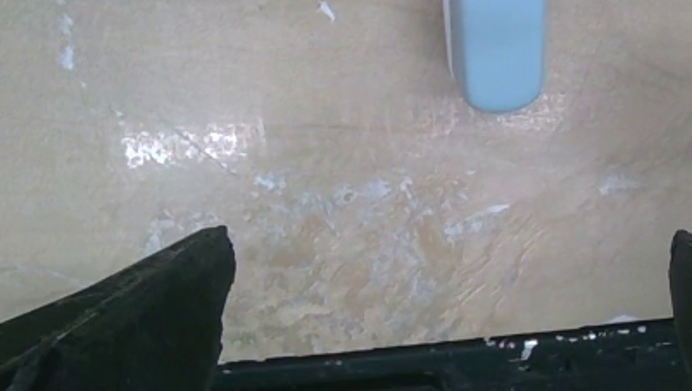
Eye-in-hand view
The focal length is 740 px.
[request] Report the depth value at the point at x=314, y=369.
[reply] About 324 mm.
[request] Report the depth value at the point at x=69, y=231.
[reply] About 299 mm.
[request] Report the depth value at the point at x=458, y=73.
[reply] About 242 mm.
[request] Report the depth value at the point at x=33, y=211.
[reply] About 295 mm.
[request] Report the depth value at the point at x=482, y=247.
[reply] About 304 mm.
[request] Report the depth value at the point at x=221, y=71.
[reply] About 275 mm.
